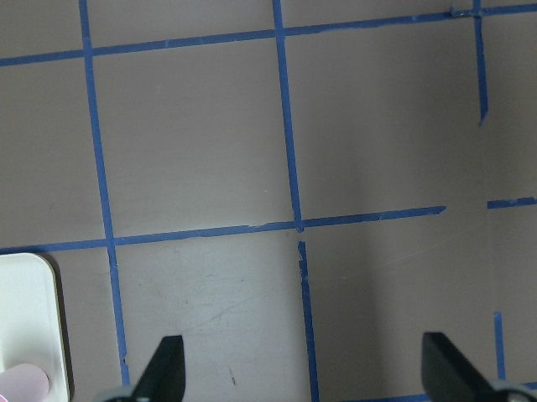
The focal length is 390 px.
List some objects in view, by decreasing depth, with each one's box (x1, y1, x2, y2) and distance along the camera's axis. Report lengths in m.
white tray: [0, 254, 70, 402], 0.492 m
pale pink cylinder: [0, 363, 50, 402], 0.463 m

